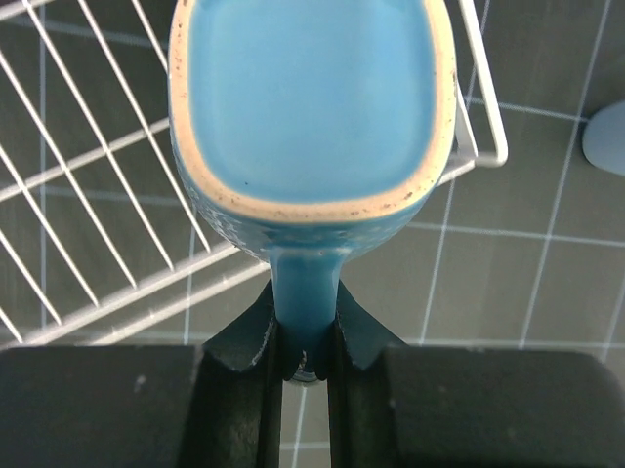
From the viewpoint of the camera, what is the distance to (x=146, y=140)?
0.273 m

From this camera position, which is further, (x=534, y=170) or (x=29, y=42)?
(x=534, y=170)

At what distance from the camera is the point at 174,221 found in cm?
28.8

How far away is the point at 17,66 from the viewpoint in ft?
0.816

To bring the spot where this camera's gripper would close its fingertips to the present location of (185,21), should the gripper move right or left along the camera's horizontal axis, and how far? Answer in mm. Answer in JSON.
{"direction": "left", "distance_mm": 24}

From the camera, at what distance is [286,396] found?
13.24 inches

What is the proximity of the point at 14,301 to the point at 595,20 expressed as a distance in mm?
513

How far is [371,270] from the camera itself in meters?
0.327

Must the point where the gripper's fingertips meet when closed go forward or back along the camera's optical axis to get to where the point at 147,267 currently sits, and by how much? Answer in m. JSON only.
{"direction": "forward", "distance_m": 0.142}

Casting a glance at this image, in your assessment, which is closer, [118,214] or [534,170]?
[118,214]

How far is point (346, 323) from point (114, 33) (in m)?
0.266

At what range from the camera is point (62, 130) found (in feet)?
0.859

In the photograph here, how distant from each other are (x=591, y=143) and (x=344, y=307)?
332 mm

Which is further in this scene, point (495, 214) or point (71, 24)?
point (495, 214)

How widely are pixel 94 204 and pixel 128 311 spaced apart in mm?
85

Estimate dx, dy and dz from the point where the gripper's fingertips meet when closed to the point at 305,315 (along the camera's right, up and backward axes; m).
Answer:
(0.001, -0.002, 0.052)

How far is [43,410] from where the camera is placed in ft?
0.102

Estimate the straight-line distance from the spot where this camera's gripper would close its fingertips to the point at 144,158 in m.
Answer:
0.188

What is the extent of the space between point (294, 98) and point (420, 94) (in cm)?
2.7

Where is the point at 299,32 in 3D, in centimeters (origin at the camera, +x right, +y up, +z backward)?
(-0.3, 4.3, -8.1)

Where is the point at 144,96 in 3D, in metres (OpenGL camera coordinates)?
(-0.119, 0.099, -0.267)

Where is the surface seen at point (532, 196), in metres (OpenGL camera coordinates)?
(0.198, 0.036, -0.343)

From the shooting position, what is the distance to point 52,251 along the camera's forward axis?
0.276 metres

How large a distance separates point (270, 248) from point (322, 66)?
0.135 feet

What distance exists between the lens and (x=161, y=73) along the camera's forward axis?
10.50 inches

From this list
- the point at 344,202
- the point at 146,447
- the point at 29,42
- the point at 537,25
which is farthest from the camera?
the point at 537,25

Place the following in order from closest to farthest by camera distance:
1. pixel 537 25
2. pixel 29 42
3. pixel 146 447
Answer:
pixel 146 447
pixel 29 42
pixel 537 25
